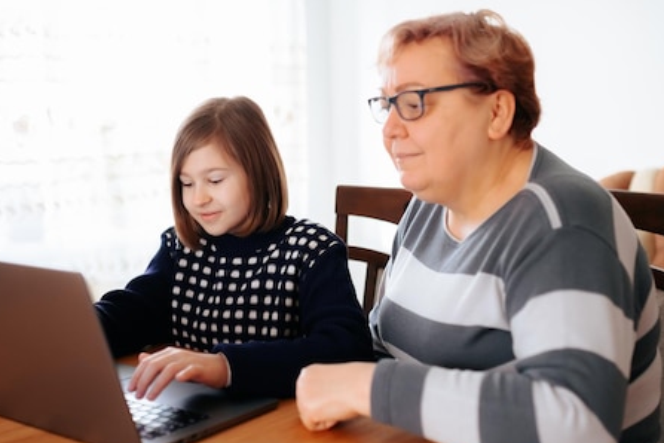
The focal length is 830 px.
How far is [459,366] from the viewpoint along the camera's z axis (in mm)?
1079

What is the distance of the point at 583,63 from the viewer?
3102mm

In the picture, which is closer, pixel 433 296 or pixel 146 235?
pixel 433 296

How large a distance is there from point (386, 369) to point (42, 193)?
209 centimetres

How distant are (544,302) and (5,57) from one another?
2190mm

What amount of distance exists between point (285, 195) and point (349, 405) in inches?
21.1

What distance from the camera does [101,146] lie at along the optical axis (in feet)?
9.57

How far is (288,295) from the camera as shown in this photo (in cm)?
134

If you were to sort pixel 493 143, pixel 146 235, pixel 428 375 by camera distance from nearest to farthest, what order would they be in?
pixel 428 375, pixel 493 143, pixel 146 235

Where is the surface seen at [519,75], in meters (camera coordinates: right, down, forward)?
(0.25, -0.19, 1.10)

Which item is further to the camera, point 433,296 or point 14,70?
point 14,70

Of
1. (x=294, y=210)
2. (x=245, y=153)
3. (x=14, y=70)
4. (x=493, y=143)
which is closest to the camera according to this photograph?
(x=493, y=143)

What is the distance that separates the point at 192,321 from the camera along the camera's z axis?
1.41 meters

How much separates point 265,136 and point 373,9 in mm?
2498

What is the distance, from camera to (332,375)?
3.20 feet

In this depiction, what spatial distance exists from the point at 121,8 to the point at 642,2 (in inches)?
72.8

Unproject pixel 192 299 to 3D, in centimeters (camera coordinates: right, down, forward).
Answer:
(-24, 13, 142)

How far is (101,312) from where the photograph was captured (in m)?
1.34

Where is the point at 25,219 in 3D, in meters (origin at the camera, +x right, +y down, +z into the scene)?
(-1.01, -0.01, 2.70)

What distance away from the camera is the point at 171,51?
3159mm

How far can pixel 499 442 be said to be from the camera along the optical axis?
87 cm

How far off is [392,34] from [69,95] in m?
1.94

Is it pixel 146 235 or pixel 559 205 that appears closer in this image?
pixel 559 205
